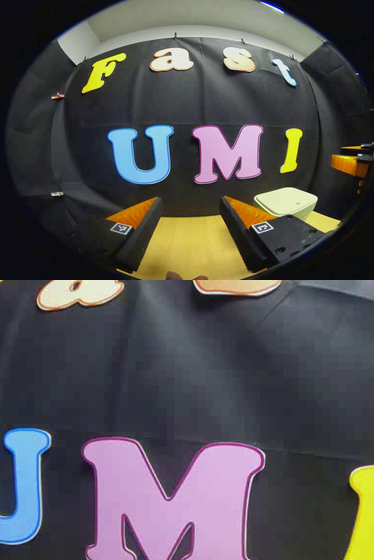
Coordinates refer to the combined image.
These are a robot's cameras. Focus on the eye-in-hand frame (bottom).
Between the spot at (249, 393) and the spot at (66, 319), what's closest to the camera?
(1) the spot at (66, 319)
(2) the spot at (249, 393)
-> 2
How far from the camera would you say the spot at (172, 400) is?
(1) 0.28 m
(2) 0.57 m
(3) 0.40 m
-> 2
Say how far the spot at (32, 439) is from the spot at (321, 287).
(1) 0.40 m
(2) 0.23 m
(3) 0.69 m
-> 3
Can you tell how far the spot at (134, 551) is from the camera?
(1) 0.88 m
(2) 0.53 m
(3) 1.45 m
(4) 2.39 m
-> 2
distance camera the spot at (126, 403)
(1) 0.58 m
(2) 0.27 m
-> 1
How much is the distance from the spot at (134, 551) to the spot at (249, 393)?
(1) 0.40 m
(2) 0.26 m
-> 1
